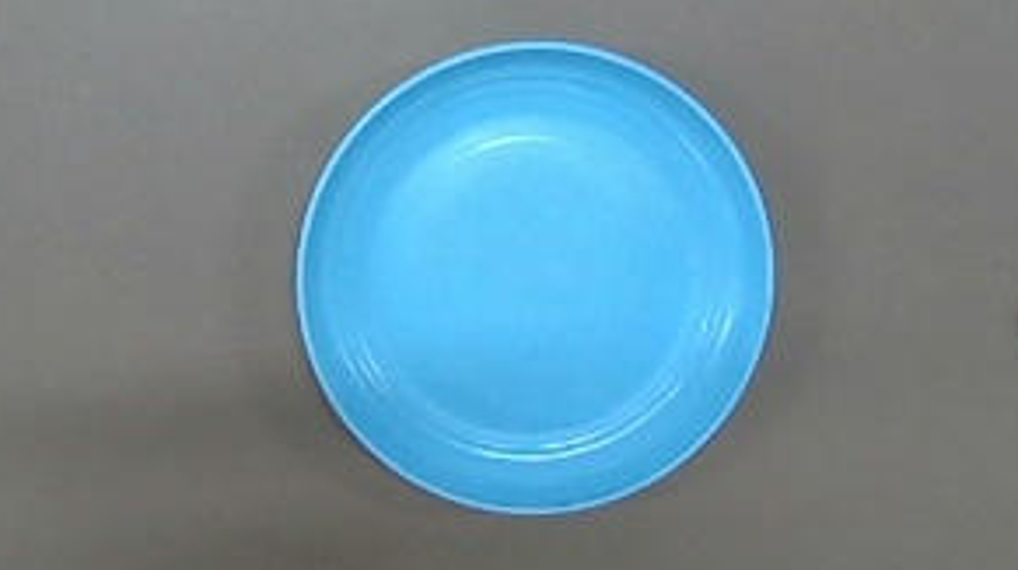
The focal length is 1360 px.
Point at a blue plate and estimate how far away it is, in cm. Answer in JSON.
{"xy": [533, 253], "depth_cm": 57.9}
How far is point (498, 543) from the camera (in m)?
0.594
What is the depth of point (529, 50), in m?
0.551
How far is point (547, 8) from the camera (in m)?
0.575
